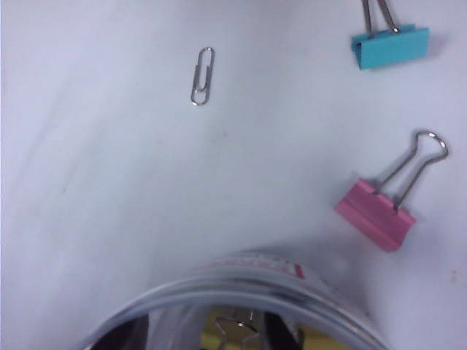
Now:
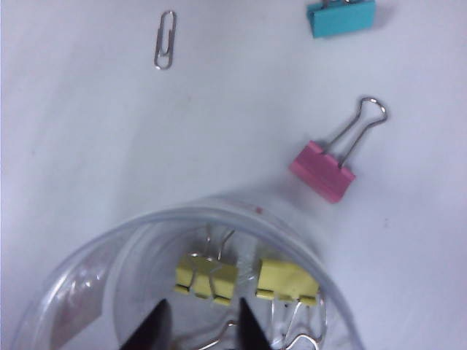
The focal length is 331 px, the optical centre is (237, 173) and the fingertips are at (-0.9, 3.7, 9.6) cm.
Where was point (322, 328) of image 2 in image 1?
out of view
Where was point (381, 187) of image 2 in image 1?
[446, 233]
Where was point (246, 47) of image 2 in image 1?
[287, 82]
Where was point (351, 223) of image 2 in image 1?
[412, 276]
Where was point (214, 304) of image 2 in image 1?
out of view
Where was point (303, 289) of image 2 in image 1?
out of view
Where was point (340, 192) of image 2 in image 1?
[397, 239]
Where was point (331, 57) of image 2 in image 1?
[380, 89]
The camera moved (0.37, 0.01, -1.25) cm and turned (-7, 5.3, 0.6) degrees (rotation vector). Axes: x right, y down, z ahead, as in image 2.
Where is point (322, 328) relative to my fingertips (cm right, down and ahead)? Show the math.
Match in image 1: out of view, so can't triangulate
Depth ~ 14.8 cm
Right of the camera = (x - centre x) * depth / focal length = (322 - 237) * 14.8 / 331 = 3.8 cm
Down from the camera = (y - centre y) * depth / focal length = (328 - 173) * 14.8 / 331 = 6.9 cm
From the fingertips = (right, down, depth) - fingertips = (3.8, 6.9, 14.8) - (-0.9, 3.7, 9.6) = (4.7, 3.2, 5.2) cm
If I closed now, would that point be between the fingertips? no
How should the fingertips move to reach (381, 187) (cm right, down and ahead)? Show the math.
Match in image 1: (446, 233)
Lens distortion: small
With the camera's turn undone = (446, 233) rotated by (7, -5.3, -0.6) degrees = (403, 188)
Shift in x = 403 - 381 = 22 px
Pixels from centre = 403 - 237 = 166 px
Depth = (focal length * move right - pixels from centre * move ahead) / shift = (331 * 0.37 - 166 * (-1.25)) / 22 = (122.47 - (-207.5)) / 22 = 329.97 / 22 = 15.0 cm
Right of the camera = (x - centre x) * depth / focal length = (381 - 237) * 15.0 / 331 = 6.5 cm
Down from the camera = (y - centre y) * depth / focal length = (187 - 173) * 15.0 / 331 = 0.6 cm
From the fingertips = (right, down, depth) - fingertips = (6.5, 0.6, 15.0) - (-0.9, 3.7, 9.6) = (7.4, -3.1, 5.4) cm
If I closed now, would that point be between the fingertips? no
